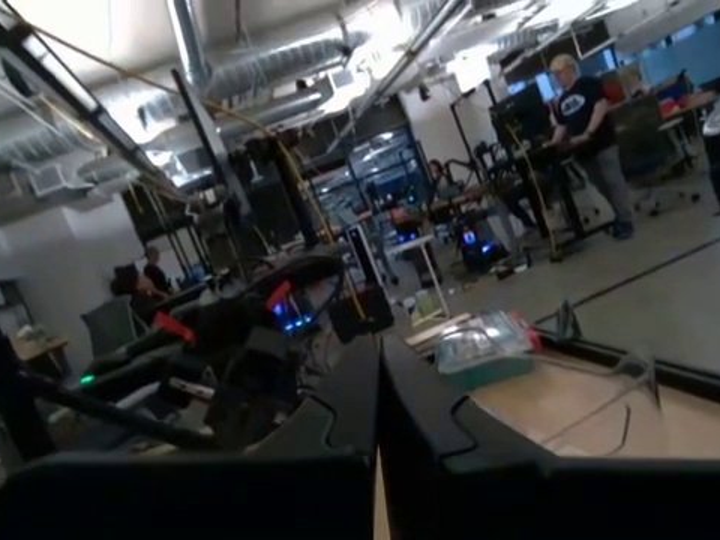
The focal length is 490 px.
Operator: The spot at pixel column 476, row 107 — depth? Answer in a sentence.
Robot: Judging by eye, the spot at pixel column 476, row 107 is 16 feet from the camera.
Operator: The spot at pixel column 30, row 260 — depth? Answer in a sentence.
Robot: Judging by eye, the spot at pixel column 30, row 260 is 14 feet from the camera.
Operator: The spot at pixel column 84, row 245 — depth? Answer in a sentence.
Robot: Judging by eye, the spot at pixel column 84, row 245 is 14 feet from the camera.
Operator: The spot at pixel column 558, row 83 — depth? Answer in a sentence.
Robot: Judging by eye, the spot at pixel column 558, row 83 is 15 feet from the camera.
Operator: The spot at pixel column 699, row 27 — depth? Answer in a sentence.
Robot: Judging by eye, the spot at pixel column 699, row 27 is 14 feet from the camera.
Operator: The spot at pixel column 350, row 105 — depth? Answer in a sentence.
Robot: Judging by eye, the spot at pixel column 350, row 105 is 16 feet from the camera.
